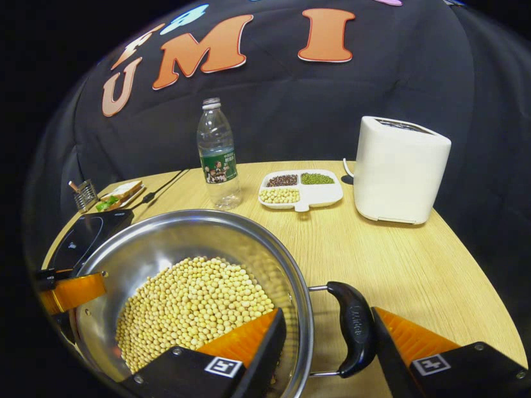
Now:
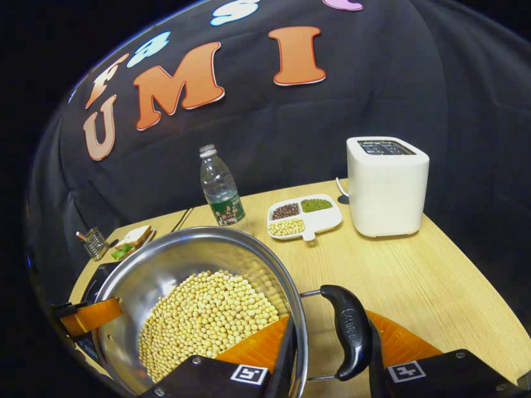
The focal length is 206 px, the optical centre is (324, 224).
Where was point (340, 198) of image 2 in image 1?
[344, 177]
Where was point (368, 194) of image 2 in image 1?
[376, 173]
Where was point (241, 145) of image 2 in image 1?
[251, 113]
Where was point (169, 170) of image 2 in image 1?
[174, 130]
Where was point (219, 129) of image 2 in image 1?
[231, 94]
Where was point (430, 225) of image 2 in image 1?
[439, 221]
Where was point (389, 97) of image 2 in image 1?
[413, 88]
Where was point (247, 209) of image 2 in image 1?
[242, 175]
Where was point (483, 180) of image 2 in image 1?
[495, 188]
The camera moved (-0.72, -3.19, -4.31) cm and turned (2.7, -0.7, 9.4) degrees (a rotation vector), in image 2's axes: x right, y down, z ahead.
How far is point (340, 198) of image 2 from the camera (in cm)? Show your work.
Same point in image 1: (344, 177)
Lens distortion: too large to triangulate
Depth by eye ≈ 51.1 cm
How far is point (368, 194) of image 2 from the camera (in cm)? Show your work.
Same point in image 1: (376, 173)
Lens distortion: too large to triangulate
Depth by eye ≈ 31.2 cm
